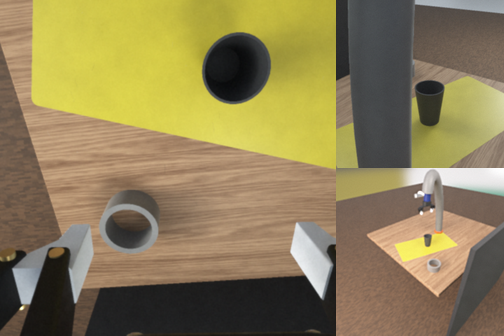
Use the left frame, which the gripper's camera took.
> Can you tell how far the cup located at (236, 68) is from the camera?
38.8 centimeters
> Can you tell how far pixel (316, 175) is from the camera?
45.1 centimeters
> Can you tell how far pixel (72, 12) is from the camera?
37.2 centimeters
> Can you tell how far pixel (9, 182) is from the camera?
119.5 centimeters
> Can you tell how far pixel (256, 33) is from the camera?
37.4 centimeters
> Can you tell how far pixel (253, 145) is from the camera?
43.5 centimeters
